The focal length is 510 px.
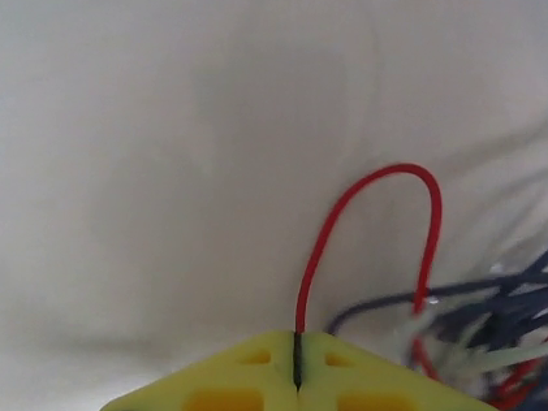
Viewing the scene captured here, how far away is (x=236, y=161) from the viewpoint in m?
0.100

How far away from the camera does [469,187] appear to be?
0.333 feet

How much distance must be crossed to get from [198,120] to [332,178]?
0.028 metres

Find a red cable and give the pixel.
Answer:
(401, 168)

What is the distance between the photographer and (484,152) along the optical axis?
100mm

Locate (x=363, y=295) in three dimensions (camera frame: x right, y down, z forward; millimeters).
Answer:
(19, 19, 106)

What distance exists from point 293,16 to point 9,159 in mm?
61

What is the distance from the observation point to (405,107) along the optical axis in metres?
0.098

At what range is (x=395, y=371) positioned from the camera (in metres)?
0.077

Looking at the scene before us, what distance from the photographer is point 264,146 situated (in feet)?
0.326

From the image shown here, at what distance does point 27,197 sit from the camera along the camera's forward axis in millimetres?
101

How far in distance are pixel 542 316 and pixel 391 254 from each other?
0.128 ft

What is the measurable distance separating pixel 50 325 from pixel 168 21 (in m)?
0.065

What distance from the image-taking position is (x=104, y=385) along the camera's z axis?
10.9 cm

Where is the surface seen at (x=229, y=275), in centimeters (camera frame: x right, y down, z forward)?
(-0.9, 1.4, 10.5)
